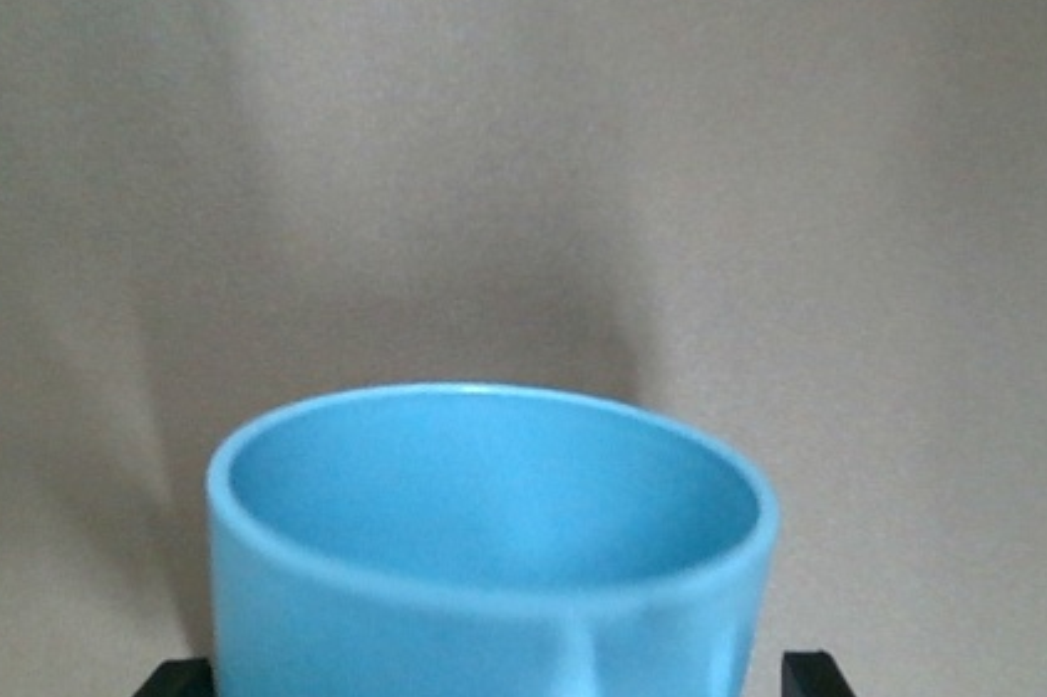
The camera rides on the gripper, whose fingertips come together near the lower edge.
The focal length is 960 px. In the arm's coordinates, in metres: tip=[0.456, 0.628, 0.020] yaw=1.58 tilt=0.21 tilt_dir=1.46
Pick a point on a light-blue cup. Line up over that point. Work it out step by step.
Light-blue cup: at (485, 685)
Spot straight below the gripper: (501, 673)
Offset right in the picture ≈ -0.009 m
Offset up in the picture ≈ 0.026 m
Picture right, in the arm's axes = (cos(yaw), sin(yaw)) = (cos(1.58), sin(1.58)) = (-0.009, 1.000)
Picture up, in the arm's axes = (-sin(yaw), cos(yaw)) = (-1.000, -0.009)
Move = offset right × picture right + offset up × picture up = -0.009 × (-0.009, 1.000) + 0.026 × (-1.000, -0.009) = (-0.026, -0.009) m
New position = tip + move = (0.456, 0.628) + (-0.026, -0.009) = (0.430, 0.619) m
Length of the move = √((-0.026)² + (-0.009)²) = 0.028 m
Lined up before the move (within 0.02 m)? 0.028 ≥ 0.02, so no
